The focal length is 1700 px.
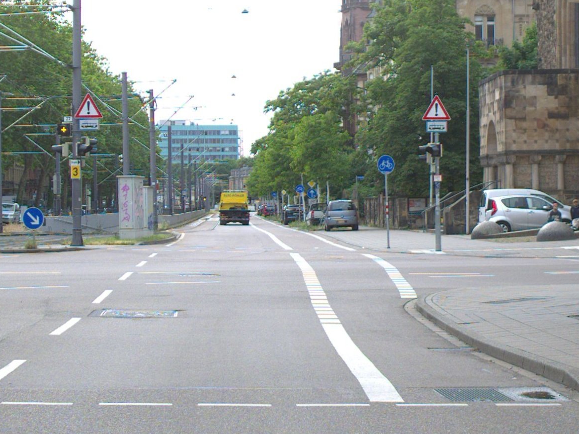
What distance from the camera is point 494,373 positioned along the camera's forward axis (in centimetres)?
1516

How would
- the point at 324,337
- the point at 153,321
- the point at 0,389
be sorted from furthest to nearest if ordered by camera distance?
the point at 153,321 → the point at 324,337 → the point at 0,389

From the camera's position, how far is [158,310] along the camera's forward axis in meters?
23.5

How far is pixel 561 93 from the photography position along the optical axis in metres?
72.2

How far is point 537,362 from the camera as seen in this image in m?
15.6

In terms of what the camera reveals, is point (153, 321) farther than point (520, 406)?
Yes

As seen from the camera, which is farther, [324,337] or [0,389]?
[324,337]

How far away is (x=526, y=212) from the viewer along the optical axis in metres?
64.2

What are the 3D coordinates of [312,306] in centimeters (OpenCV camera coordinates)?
(33, 128, 2447)

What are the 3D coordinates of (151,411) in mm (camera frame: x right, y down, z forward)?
(-973, 1363, 11956)

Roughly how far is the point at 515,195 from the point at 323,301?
4006 centimetres

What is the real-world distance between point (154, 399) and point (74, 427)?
1.60 metres

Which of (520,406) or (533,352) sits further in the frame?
(533,352)

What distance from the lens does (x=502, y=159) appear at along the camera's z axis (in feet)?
253

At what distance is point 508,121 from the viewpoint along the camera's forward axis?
251ft

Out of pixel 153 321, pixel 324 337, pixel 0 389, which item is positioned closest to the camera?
pixel 0 389

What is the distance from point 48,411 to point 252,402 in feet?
5.04

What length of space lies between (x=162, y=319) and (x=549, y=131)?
5217cm

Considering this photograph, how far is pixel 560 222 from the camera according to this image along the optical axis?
64224 millimetres

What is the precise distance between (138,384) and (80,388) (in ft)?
1.86

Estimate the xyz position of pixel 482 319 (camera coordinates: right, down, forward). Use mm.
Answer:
(2387, 1266, 21182)

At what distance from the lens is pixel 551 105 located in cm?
7217

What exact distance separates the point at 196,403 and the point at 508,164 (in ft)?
217
